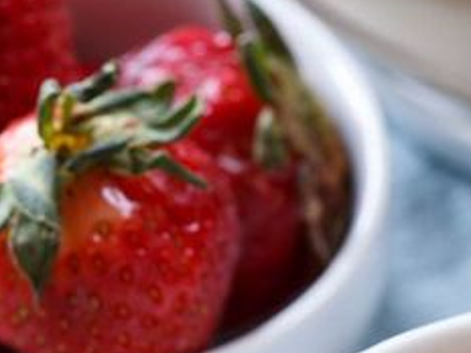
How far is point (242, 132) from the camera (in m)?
0.682
